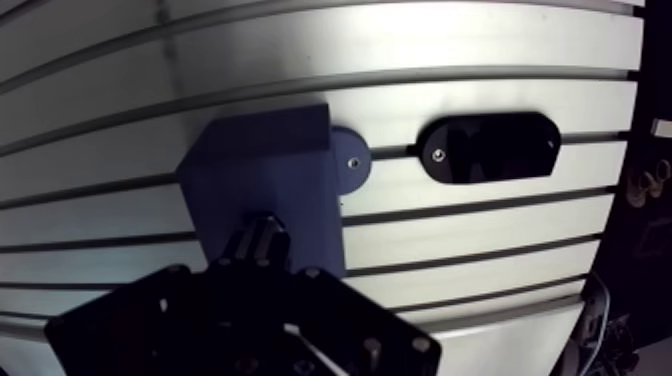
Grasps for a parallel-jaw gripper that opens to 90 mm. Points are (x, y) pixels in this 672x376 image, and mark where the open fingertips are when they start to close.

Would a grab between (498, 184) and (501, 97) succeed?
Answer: Yes

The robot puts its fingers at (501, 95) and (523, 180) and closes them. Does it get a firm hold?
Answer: Yes

